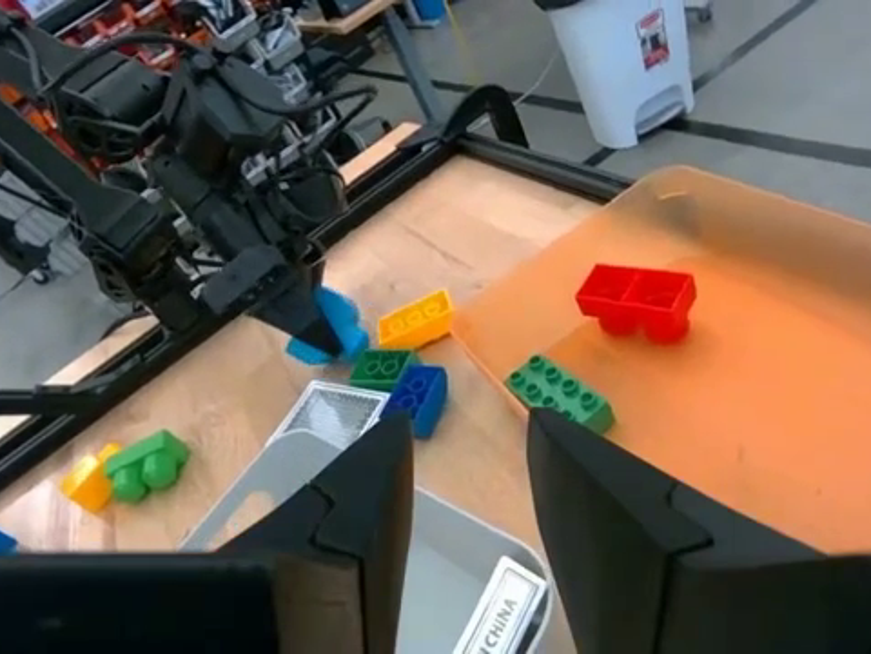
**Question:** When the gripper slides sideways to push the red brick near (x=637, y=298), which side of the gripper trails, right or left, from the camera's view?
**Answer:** Left.

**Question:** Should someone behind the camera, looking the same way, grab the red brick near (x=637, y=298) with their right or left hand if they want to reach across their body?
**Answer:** Left.

